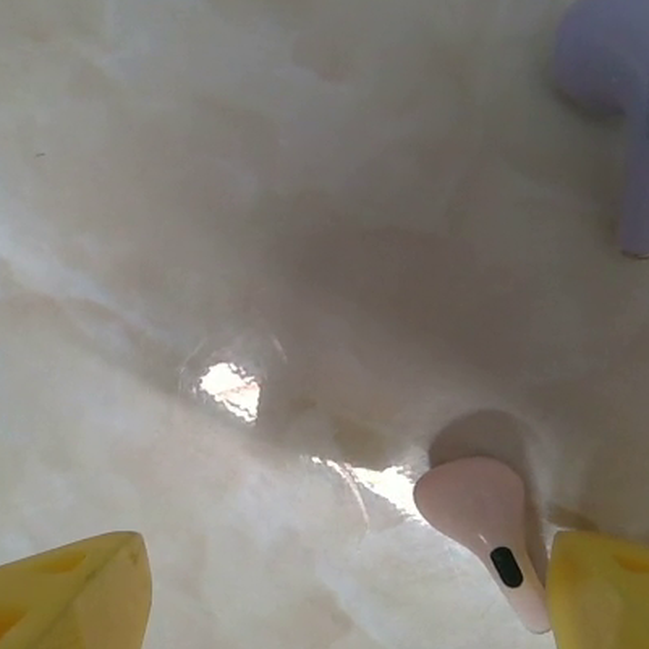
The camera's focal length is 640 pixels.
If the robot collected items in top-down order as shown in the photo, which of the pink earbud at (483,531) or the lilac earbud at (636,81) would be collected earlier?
The lilac earbud
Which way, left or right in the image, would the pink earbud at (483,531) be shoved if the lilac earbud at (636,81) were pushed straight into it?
Left
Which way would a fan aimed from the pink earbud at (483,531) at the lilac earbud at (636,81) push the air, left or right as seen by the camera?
Right
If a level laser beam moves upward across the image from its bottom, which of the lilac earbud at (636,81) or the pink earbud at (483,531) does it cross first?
The pink earbud
